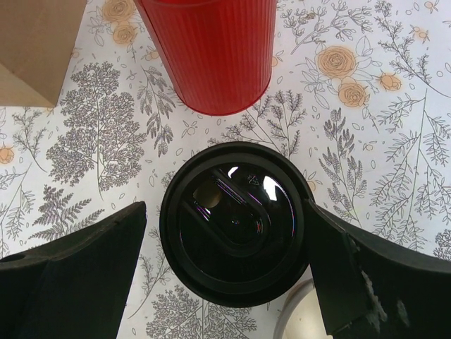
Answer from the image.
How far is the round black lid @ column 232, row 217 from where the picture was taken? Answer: 14.5 centimetres
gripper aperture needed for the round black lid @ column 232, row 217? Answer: 7.7 centimetres
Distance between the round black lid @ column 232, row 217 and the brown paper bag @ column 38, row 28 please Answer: 27.7 centimetres
